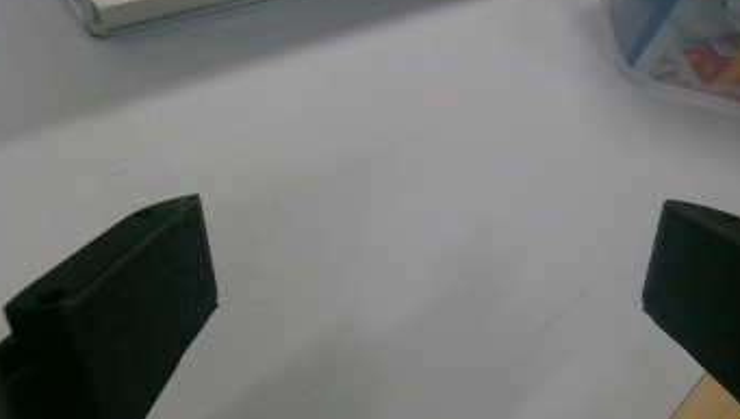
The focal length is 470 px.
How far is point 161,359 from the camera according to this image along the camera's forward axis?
0.256 feet

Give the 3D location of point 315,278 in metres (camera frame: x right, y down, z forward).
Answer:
(-0.017, 0.023, 0.154)

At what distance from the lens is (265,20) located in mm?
240

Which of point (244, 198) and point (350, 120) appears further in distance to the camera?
point (350, 120)

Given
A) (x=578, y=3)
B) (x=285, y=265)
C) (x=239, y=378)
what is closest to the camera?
(x=239, y=378)

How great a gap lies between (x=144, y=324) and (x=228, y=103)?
0.143 meters

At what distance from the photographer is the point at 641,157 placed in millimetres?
214

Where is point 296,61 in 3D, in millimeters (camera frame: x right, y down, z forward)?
(-34, -68, 224)

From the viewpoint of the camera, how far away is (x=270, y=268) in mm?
154

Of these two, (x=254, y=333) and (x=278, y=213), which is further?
(x=278, y=213)

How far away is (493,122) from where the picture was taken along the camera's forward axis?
215 mm

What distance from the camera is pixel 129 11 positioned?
0.693 ft

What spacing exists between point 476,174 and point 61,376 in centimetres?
15.9

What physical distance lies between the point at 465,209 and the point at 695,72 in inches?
6.47

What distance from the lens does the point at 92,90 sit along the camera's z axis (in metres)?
0.195

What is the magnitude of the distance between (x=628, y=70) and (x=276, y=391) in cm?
24.3

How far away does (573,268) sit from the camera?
0.169 m

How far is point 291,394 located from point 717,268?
0.105 meters

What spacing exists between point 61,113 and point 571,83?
231mm

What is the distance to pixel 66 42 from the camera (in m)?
0.211

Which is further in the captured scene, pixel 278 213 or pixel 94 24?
pixel 94 24

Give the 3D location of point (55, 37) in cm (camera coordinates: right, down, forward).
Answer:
(-13.4, -7.3, 21.2)

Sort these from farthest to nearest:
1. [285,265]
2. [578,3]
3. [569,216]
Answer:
[578,3] → [569,216] → [285,265]
